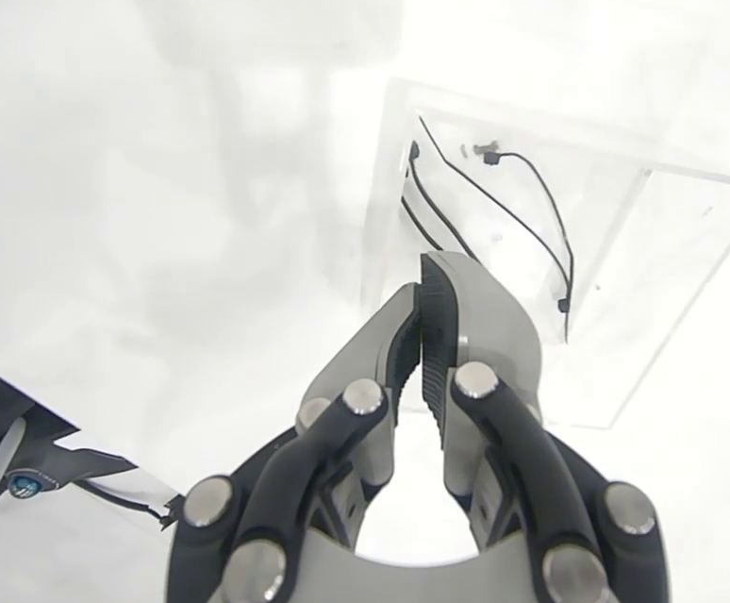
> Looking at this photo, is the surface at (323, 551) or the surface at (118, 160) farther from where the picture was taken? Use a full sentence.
Comparing how far the surface at (323, 551) and the surface at (118, 160) are from the camera, the farther is the surface at (118, 160).
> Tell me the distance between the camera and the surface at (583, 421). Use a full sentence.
From the viewpoint of this photo, the surface at (583, 421) is 203 millimetres away.
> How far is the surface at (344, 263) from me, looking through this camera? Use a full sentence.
The estimated depth of the surface at (344, 263) from the camera is 157 millimetres.
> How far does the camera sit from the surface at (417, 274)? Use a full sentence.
The surface at (417, 274) appears at a camera distance of 158 millimetres.
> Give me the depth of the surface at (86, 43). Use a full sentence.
The surface at (86, 43) sits 121 millimetres from the camera.
